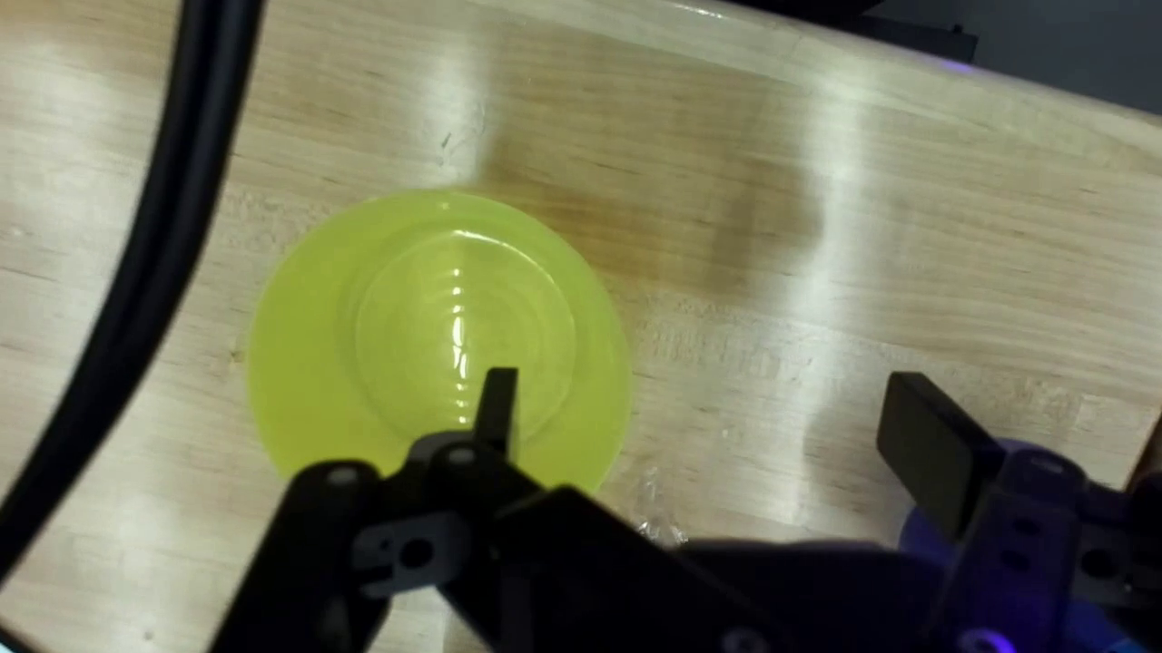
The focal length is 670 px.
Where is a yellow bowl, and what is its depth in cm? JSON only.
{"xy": [435, 307], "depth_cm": 24.4}
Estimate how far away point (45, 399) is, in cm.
25.6
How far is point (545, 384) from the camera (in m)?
0.250
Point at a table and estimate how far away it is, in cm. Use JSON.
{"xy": [726, 345], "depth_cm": 24.6}
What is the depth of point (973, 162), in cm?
22.9
